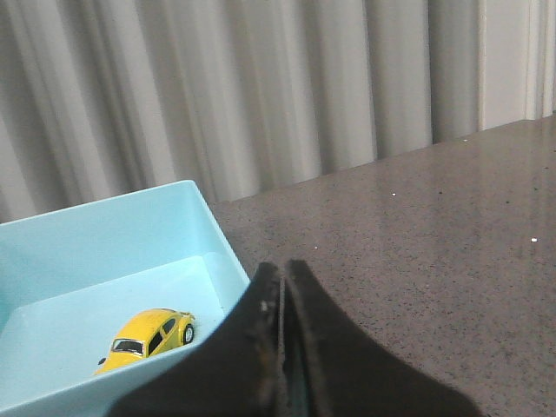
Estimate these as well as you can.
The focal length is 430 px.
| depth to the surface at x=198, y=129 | 0.730 metres |
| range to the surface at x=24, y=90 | 0.623 metres |
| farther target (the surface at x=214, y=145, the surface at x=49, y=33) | the surface at x=214, y=145 |
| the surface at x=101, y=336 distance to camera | 0.418 metres |
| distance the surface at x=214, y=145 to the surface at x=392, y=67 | 0.354 metres |
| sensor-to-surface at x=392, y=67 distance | 0.786 metres |
